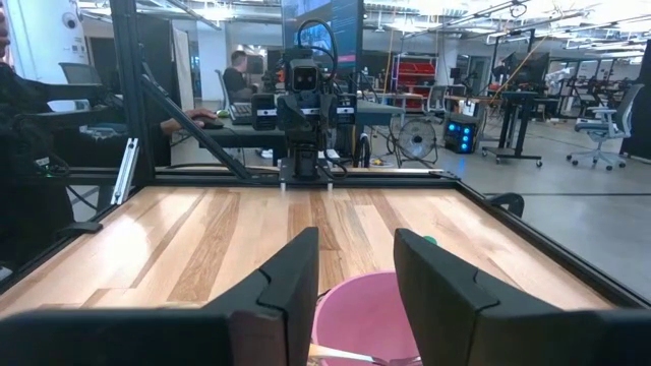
**How far is the surface at (x=190, y=17) to the surface at (x=631, y=210)?
A. 2.8 metres
B. 0.6 metres
C. 5.8 metres
D. 1.3 metres**
C.

**Distance of the surface at (x=48, y=62) from the lens?
A. 5.6 metres
B. 3.3 metres**
B.

**Check which of the surface at (x=487, y=197) and the surface at (x=631, y=210) is farther from the camera.
A. the surface at (x=631, y=210)
B. the surface at (x=487, y=197)**
A.

**From the camera, how far is the surface at (x=220, y=54)?
A. 4.9 metres
B. 1.3 metres
C. 2.6 metres
D. 9.5 metres**
A.

**How far does the surface at (x=304, y=88) lie from the point of view of this shot?
A. 0.3 metres
B. 0.6 metres**
B.

**What's the depth of the surface at (x=70, y=18) in this frame?
A. 1.8 metres
B. 3.4 metres**
B.

**Guess how far the surface at (x=190, y=17) is from the lens.
A. 1.2 metres
B. 9.4 metres
C. 4.8 metres
D. 2.4 metres**
C.

